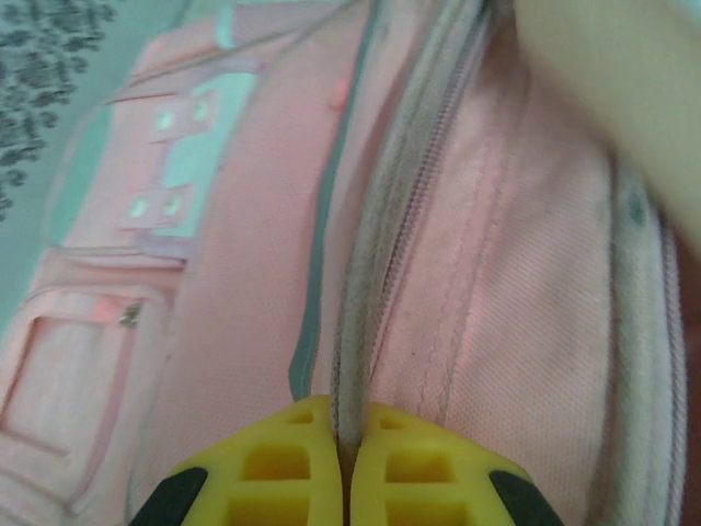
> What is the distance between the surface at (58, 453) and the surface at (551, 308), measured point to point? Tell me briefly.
Roughly 24.8 cm.
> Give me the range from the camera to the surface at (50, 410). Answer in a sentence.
The depth is 23.5 cm.
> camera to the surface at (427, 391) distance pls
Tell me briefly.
9.4 cm or so.
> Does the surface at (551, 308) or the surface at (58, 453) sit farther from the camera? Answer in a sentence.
The surface at (58, 453) lies farther out.
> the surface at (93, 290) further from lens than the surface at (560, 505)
yes
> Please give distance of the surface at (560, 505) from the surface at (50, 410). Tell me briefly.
Estimated: 25.7 cm.
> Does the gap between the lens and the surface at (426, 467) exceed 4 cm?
yes
